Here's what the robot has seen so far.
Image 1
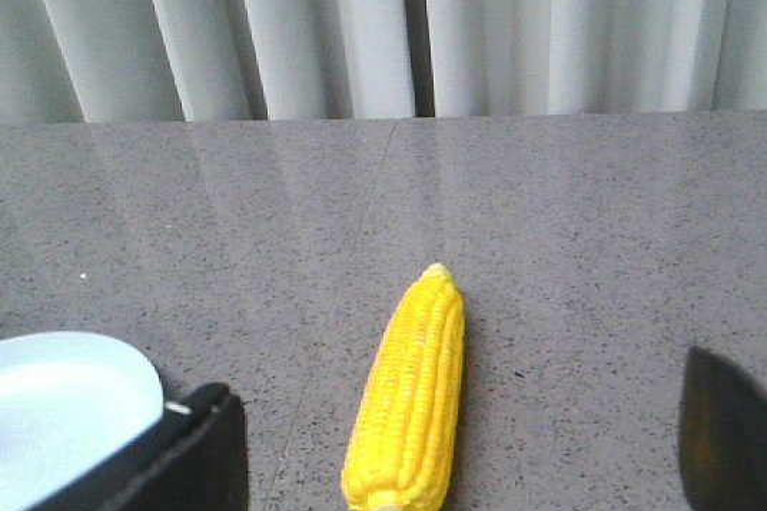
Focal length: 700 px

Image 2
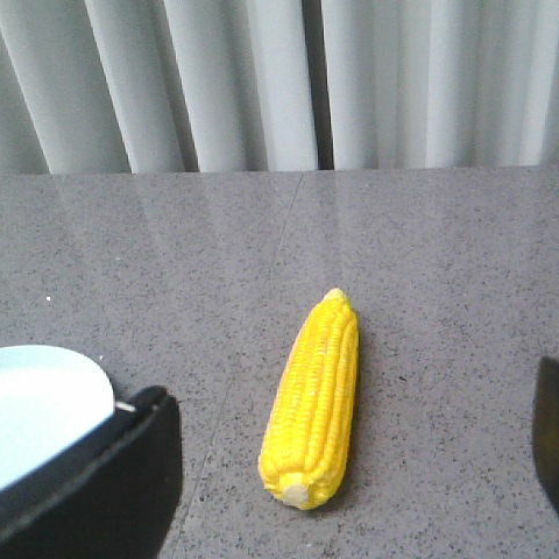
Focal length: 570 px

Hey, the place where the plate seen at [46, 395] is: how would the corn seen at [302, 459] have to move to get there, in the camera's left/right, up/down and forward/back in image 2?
190 millimeters left, then 11 millimeters up, then 105 millimeters forward
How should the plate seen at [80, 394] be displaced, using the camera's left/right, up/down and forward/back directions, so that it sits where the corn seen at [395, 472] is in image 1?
190 millimeters right, then 11 millimeters down, then 106 millimeters back
